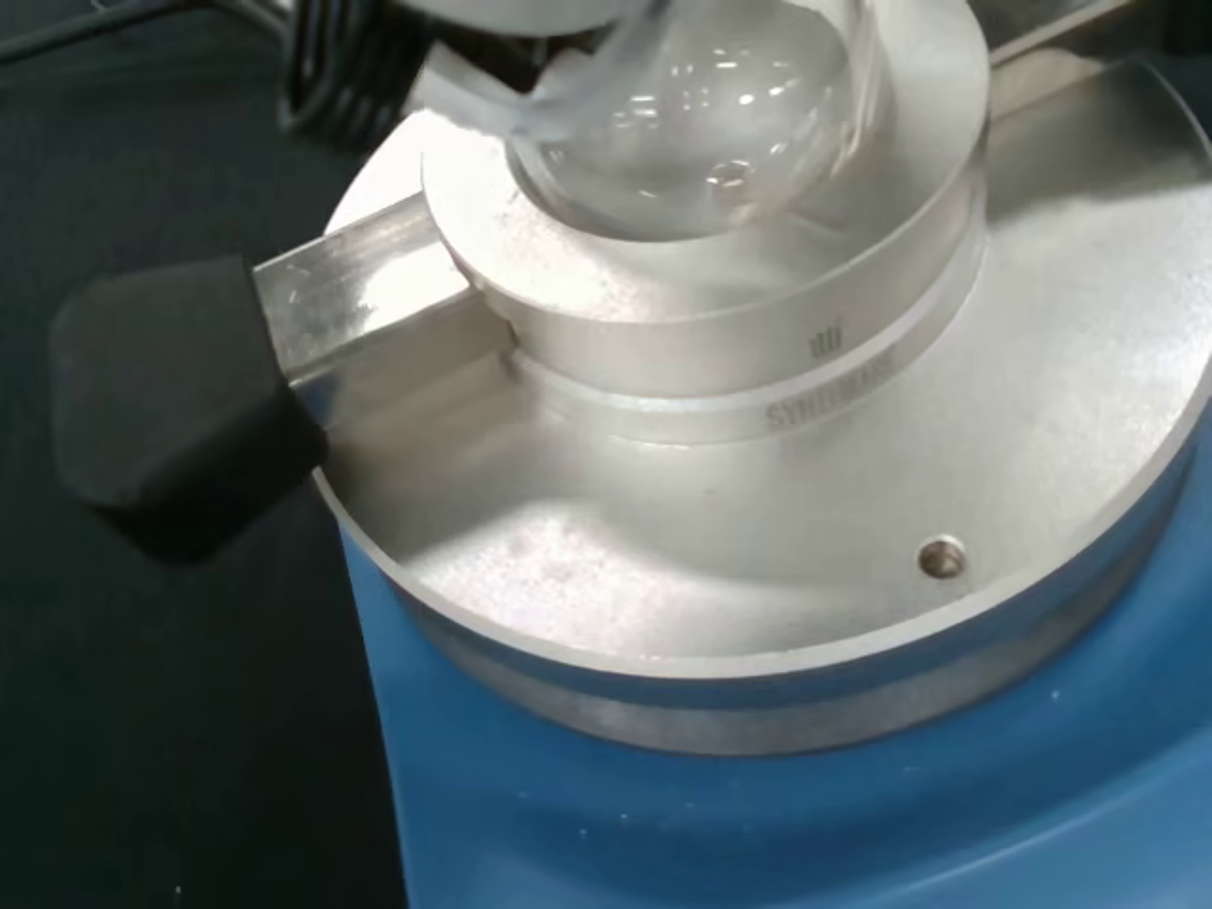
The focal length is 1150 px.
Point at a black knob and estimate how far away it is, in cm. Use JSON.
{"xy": [173, 406], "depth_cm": 15.4}
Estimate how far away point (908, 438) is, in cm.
15.5
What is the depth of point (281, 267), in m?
0.169
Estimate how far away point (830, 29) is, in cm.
15.1
